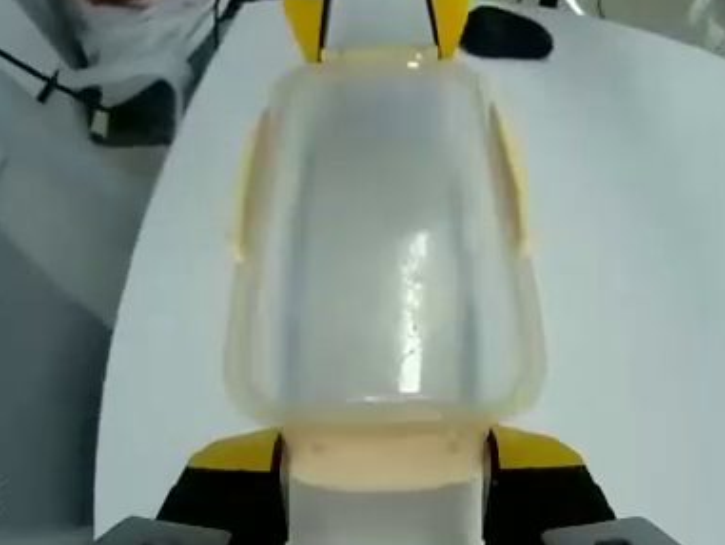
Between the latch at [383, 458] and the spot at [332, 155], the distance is 16.6 centimetres.
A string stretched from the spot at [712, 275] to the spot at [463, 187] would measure 23.1 centimetres.
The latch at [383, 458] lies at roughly 11.2 centimetres from the camera.
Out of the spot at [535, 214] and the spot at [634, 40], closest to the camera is the spot at [535, 214].
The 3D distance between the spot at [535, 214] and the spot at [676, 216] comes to 13.6 centimetres.
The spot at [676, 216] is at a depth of 25.6 centimetres.
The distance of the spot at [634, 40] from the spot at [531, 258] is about 36.9 centimetres.
